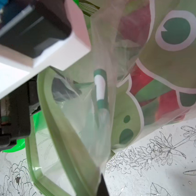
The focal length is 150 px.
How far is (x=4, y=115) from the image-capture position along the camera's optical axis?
0.384 feet

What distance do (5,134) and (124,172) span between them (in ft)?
0.73

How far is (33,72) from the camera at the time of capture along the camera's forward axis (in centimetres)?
9.2

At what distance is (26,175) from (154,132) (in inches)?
11.84

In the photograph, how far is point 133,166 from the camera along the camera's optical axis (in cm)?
27.5

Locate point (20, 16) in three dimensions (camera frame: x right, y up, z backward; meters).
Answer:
(-0.034, 0.034, -0.065)

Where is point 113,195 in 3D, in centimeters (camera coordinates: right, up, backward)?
(2.7, -16.1, -28.3)

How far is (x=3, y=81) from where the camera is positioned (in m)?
0.10

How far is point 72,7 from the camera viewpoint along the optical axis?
3.25 inches

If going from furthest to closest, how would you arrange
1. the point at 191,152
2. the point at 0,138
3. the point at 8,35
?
the point at 191,152
the point at 0,138
the point at 8,35

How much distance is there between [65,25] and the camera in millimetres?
73

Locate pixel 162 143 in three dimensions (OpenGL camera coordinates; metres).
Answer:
(0.106, -0.069, -0.262)

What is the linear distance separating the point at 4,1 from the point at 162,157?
27.5 centimetres

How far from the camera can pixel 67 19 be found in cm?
7.5

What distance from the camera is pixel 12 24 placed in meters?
0.07

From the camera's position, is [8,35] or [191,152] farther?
[191,152]

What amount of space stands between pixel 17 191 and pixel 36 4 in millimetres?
421

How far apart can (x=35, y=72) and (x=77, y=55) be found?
0.03 m

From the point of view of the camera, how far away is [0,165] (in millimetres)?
395

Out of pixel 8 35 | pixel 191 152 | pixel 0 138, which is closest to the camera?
pixel 8 35

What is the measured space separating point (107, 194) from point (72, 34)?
75mm

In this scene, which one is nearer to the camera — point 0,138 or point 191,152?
point 0,138
